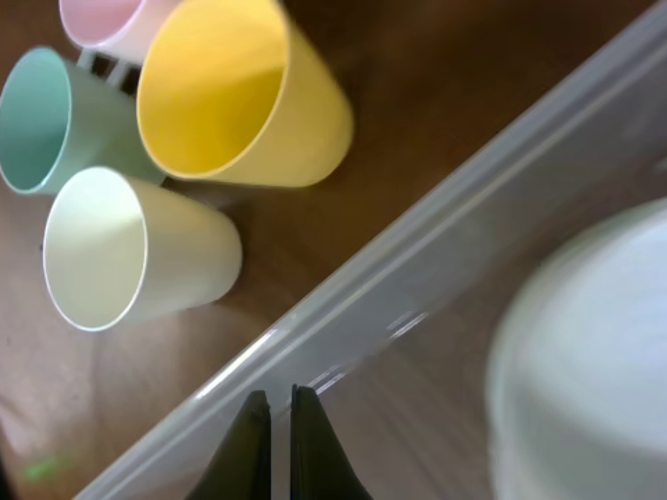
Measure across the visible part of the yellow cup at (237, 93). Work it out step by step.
Actual size ≈ 9.1 cm
Opposite edges: (138, 93), (341, 93)
Size in the image = 341 - 138 = 203 px
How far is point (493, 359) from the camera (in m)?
0.19
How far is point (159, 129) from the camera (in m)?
0.20
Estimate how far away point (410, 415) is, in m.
0.21
